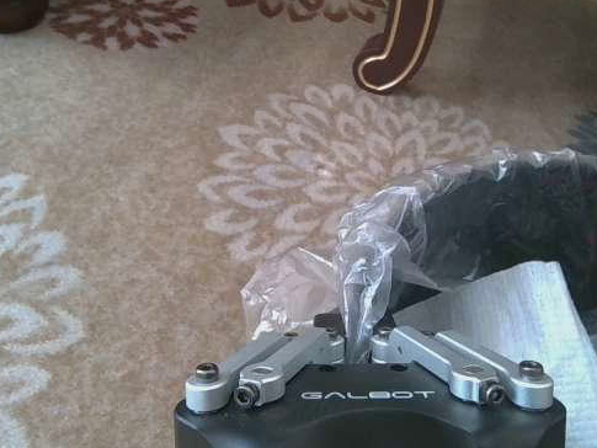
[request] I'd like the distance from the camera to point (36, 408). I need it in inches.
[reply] 14.9 inches
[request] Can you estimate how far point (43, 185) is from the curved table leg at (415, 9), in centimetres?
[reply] 46.7 centimetres
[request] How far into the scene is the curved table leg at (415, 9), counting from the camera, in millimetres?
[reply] 581 millimetres
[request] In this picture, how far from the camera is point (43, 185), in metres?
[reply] 0.503 metres
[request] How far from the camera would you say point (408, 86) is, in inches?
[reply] 27.6 inches
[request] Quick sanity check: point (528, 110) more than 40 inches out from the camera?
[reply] no
